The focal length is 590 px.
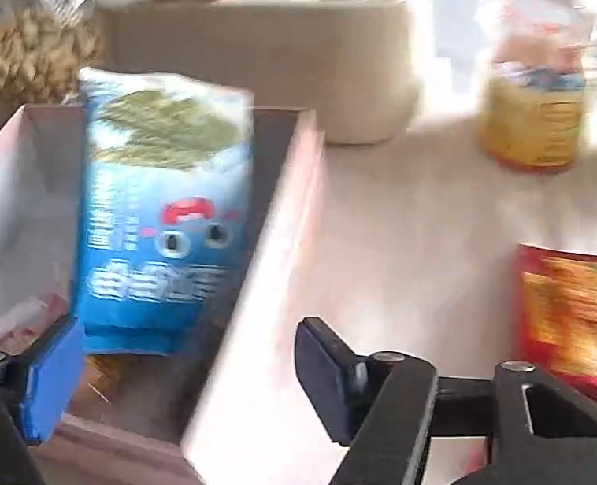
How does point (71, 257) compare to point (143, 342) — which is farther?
point (71, 257)

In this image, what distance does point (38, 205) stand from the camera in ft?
1.20

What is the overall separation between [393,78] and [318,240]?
0.11 meters

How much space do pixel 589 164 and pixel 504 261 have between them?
11.3cm

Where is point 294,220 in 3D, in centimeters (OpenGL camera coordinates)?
(-0.2, 1.1, -29.4)

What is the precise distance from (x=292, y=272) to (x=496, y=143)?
0.17 meters

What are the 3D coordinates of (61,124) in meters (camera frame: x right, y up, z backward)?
(-0.149, 0.075, -0.345)

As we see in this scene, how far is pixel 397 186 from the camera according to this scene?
14.44 inches

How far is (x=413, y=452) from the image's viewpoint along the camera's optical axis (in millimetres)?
71

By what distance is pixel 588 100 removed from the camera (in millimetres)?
337

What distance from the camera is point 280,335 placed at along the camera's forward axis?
0.933 ft

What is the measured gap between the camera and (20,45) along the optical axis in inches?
24.26

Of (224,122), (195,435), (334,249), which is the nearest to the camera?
(195,435)

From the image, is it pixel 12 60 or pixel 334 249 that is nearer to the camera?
pixel 334 249

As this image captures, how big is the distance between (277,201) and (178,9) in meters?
0.17

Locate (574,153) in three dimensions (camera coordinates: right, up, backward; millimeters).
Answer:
(186, 54, -359)

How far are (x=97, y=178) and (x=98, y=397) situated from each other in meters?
0.10

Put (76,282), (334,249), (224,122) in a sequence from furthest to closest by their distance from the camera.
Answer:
1. (334,249)
2. (224,122)
3. (76,282)

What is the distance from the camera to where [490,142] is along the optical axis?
1.224 feet

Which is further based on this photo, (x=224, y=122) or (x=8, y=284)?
(x=8, y=284)

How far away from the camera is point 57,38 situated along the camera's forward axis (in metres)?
0.63

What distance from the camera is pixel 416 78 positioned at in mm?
372

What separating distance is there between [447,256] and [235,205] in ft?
0.40
